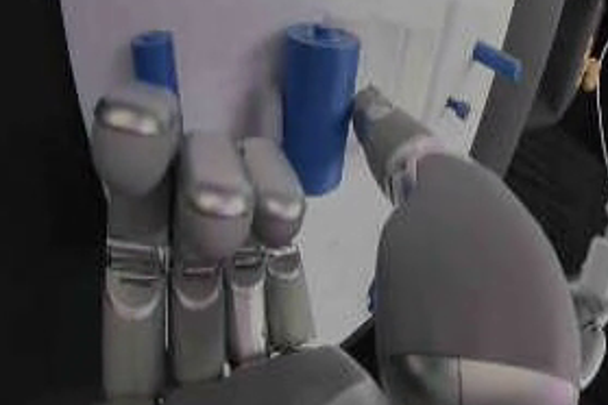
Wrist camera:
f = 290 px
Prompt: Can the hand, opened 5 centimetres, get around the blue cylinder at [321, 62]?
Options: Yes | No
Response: Yes

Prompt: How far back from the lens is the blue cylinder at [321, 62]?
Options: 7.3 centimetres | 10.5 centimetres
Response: 10.5 centimetres

